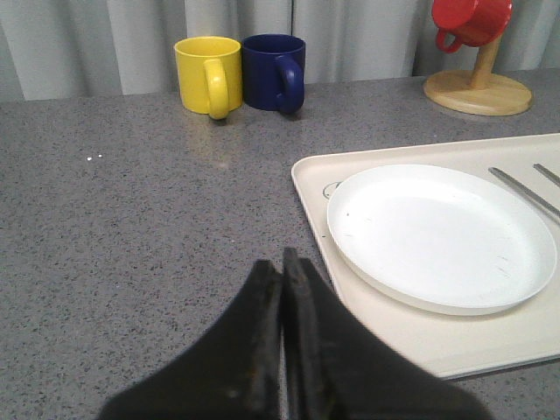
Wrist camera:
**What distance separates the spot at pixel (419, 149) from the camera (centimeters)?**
Somewhere near 49.4 centimeters.

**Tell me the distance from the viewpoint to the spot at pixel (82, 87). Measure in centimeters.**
Somewhere near 65.0 centimeters.

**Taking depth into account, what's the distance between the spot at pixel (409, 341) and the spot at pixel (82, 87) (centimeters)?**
58.5 centimeters

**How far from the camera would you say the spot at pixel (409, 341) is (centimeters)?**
The camera is 29.6 centimeters from the spot at pixel (409, 341).

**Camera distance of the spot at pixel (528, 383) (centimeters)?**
Depth: 27.3 centimeters.

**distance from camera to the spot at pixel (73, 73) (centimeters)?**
I'd say 63.0 centimeters.

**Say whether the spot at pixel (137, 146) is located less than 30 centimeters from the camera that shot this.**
nope

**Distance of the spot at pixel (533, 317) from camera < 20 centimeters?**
nope

